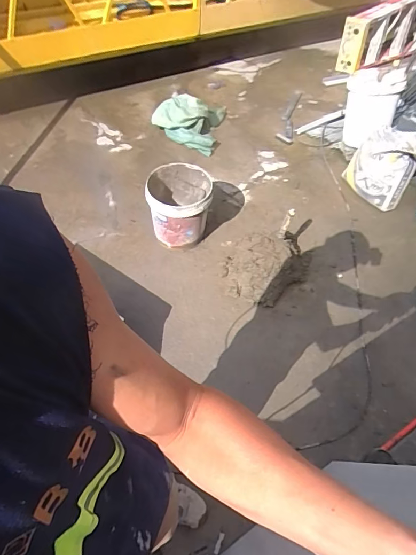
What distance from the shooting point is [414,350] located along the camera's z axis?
155.3 centimetres

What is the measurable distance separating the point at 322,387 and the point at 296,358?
5.84 inches

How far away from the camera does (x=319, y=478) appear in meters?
0.31

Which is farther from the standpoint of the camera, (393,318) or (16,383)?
(393,318)

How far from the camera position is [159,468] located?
1.902ft

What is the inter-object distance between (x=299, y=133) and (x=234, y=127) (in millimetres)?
413

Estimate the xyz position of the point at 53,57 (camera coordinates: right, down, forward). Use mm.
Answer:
(-903, -1280, 2218)

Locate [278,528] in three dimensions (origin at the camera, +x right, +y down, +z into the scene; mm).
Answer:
(60, 214, 306)

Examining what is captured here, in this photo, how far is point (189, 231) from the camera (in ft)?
5.51

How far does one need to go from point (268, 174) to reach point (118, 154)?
92.7 centimetres

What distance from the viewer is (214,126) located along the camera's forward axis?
2358mm

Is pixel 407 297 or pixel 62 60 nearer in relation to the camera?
pixel 407 297

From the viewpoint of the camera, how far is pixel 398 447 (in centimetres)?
130.0

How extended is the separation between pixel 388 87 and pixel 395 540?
2.09 metres

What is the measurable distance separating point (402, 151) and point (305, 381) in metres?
1.14

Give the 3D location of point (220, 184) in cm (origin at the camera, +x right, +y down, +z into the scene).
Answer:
(6.8, -51.8, 208.8)

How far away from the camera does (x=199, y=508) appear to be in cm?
115.8

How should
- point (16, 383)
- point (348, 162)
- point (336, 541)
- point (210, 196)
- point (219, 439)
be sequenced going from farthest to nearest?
point (348, 162), point (210, 196), point (219, 439), point (336, 541), point (16, 383)

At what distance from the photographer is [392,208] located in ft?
6.42

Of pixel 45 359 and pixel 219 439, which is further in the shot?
pixel 219 439

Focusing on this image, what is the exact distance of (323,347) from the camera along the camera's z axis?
61.25 inches

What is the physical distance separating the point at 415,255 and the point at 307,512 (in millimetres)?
1788

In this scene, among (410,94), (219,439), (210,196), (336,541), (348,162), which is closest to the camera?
(336,541)
